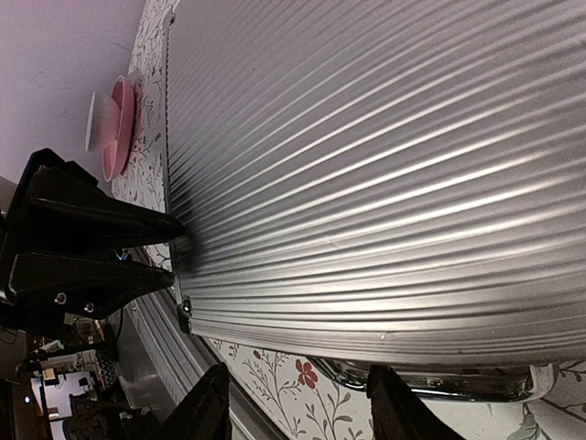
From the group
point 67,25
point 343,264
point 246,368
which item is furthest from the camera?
point 67,25

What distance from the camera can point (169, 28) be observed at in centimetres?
16.3

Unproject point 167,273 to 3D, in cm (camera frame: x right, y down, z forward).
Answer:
(-5.4, 2.3, 12.4)

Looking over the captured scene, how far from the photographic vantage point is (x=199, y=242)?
12.4 centimetres

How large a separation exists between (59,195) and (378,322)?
0.482ft

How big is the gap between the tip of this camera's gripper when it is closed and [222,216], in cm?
6.1

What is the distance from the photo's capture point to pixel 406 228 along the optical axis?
0.193ft

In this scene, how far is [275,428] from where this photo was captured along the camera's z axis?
7.64 inches

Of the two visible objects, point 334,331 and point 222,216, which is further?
point 222,216

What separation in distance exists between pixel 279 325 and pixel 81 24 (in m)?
0.760

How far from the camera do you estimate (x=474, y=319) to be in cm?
4.8

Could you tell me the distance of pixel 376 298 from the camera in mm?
64

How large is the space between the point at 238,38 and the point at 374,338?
10.5 centimetres

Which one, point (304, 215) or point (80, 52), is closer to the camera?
point (304, 215)

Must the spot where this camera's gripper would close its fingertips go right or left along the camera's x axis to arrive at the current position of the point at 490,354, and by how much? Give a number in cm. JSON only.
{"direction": "right", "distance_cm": 3.4}

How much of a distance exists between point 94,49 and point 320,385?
0.753m

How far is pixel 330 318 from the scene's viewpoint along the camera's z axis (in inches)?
2.88

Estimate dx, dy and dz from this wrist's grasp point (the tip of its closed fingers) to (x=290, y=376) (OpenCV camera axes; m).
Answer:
(-0.004, 0.047, 0.086)

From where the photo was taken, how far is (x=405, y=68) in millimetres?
56

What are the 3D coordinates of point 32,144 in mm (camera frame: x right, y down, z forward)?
(-573, -161, 502)

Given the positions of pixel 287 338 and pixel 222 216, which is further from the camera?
pixel 222 216

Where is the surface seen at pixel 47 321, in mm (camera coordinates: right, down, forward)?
(-138, 57, 130)

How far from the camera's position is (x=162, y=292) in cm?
35.0

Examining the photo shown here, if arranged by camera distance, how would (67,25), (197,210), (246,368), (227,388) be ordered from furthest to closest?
(67,25) > (246,368) > (197,210) > (227,388)

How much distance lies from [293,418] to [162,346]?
0.850 feet

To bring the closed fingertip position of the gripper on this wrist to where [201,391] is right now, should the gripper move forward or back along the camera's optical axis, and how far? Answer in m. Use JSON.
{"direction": "back", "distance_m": 0.021}

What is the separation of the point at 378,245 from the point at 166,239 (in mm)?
111
